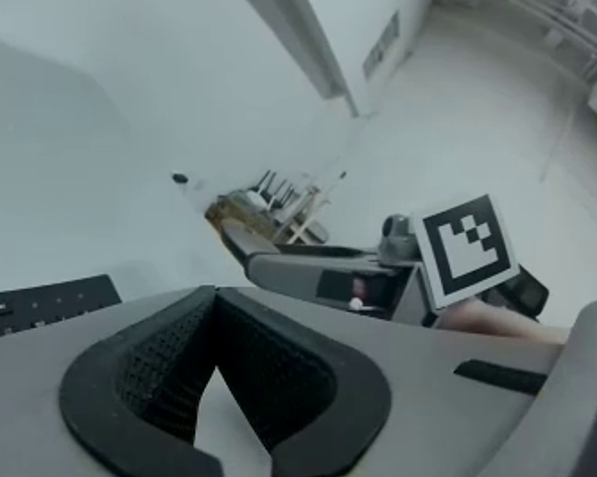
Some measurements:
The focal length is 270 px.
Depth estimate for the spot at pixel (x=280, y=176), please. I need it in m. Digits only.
2.387
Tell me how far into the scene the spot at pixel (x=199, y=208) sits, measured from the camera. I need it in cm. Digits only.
176.0
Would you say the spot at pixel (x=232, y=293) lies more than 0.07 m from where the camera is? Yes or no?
Yes
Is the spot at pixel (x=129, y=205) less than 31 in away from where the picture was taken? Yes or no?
Yes
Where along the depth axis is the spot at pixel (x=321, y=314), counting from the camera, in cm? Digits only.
9.9
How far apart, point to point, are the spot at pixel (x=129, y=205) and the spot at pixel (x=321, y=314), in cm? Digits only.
33.4
